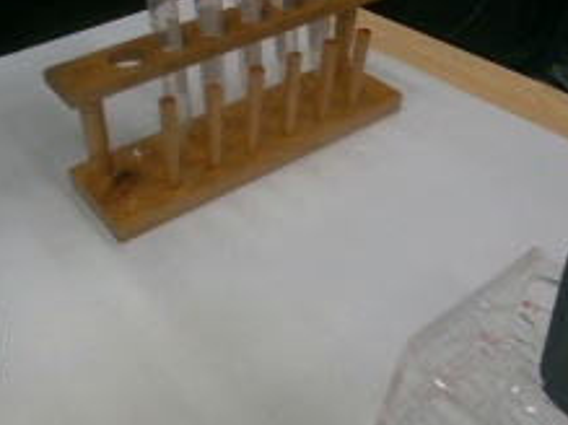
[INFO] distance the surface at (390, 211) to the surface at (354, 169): 4 cm.
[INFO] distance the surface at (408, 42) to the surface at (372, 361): 39 cm.
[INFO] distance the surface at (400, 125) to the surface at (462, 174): 6 cm.
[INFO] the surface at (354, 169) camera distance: 39 cm.
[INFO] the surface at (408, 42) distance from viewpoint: 57 cm.
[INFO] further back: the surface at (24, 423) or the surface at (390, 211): The surface at (390, 211).
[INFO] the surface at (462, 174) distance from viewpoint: 39 cm.
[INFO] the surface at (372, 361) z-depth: 28 cm.
